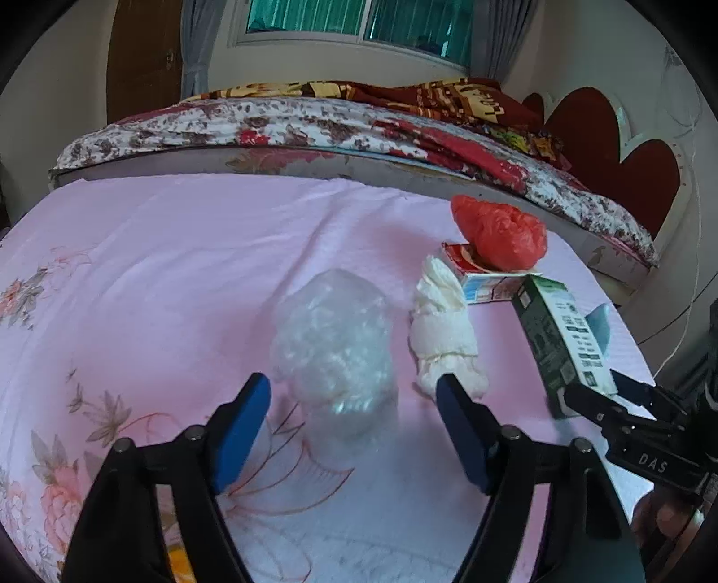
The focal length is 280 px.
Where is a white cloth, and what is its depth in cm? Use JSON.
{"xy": [442, 341], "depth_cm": 15.8}
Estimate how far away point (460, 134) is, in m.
0.62
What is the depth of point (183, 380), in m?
0.14
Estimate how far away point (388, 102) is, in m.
1.00
